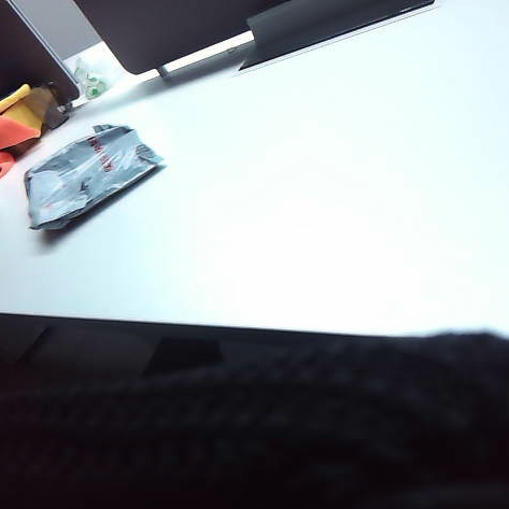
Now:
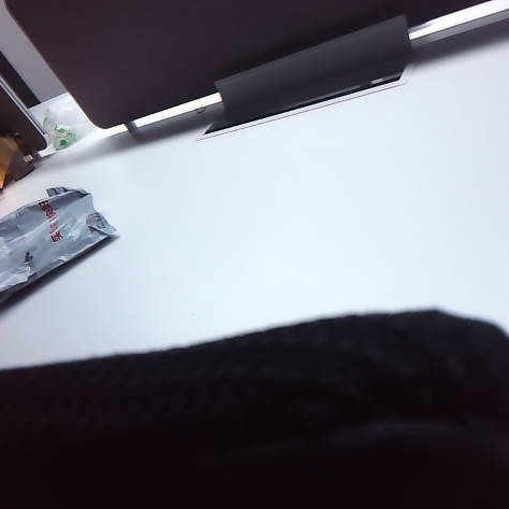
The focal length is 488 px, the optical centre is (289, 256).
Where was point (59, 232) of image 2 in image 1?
[111, 163]
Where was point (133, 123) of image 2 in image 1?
[164, 67]
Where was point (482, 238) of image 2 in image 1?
out of view
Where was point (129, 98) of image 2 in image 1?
[161, 41]
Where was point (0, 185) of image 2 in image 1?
[38, 134]
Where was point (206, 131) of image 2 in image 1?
[239, 68]
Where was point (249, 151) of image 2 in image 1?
[285, 81]
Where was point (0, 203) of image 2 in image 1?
[41, 149]
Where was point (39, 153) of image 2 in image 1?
[72, 103]
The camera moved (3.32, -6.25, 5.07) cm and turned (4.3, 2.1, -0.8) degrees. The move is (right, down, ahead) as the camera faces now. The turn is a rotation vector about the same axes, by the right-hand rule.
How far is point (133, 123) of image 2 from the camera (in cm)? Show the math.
In image 1: (164, 67)
Lens distortion: small
Corrected for the turn = (164, 67) rotated by (-4.3, -2.1, 0.8) degrees = (151, 105)
Disparity in x = 151 - 133 = 18 px
Pixels from centre = 151 - 289 = -138 px
Depth = (focal length * move right - pixels from centre * move ahead) / disparity = (488 * 3.32 - (-138) * 5.07) / 18 = (1620.16 - (-699.66)) / 18 = 2319.82 / 18 = 128.9 cm
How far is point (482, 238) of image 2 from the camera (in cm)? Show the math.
In image 1: out of view, so can't triangulate
Depth by eye ≈ 42.5 cm
